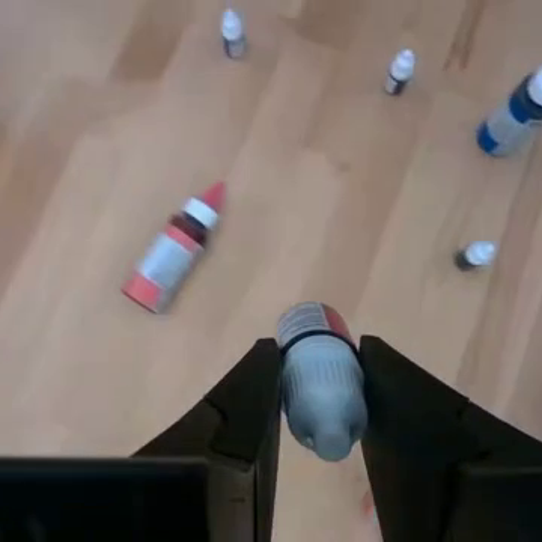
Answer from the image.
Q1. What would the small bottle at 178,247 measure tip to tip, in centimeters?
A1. 12.1

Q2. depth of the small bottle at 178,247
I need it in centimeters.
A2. 38.8

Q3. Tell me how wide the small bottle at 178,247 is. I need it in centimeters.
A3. 3.4

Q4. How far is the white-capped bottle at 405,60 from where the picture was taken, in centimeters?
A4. 40.8

